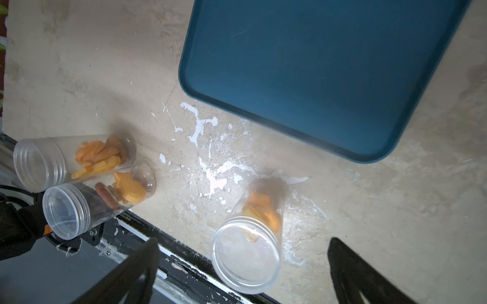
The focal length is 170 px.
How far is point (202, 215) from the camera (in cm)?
29.9
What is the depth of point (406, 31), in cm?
19.4
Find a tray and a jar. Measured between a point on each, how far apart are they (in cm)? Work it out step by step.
Tray: pixel (323, 69), depth ≈ 22.0 cm
Jar: pixel (82, 203), depth ≈ 21.0 cm
Difference across the image ≈ 34.2 cm
Depth difference = 22.0 - 21.0 = 1.0 cm
Total distance = √(difference across the image² + depth difference²) = √(34.2² + 1.0²) = 34.2 cm
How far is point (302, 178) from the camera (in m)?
0.247
